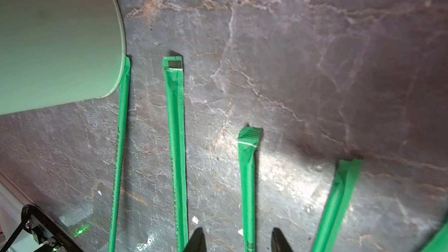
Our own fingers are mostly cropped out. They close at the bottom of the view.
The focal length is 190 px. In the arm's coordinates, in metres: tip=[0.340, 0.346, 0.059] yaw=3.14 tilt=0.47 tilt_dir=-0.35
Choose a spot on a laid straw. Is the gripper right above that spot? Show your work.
Laid straw: pixel (247, 189)
Going straight down, the gripper lands at: (269, 190)
Error right in the picture ≈ -0.014 m
Error up in the picture ≈ 0.000 m
Picture right, in the arm's axes = (cos(yaw), sin(yaw)) = (cos(3.14), sin(3.14)) = (-1.000, 0.002)
Picture up, in the arm's axes = (-sin(yaw), cos(yaw)) = (-0.002, -1.000)
Move = error right · picture right + error up · picture up = -0.014 · (-1.000, 0.002) + 0.000 · (-0.002, -1.000) = (0.014, 0.000) m
Target = tip + move = (0.340, 0.346) + (0.014, 0.000) = (0.354, 0.346) m
Distance to move = √(0.014² + 0.000²) = 0.014 m
Lined up (within 0.02 m)? 0.014 < 0.02, so yes
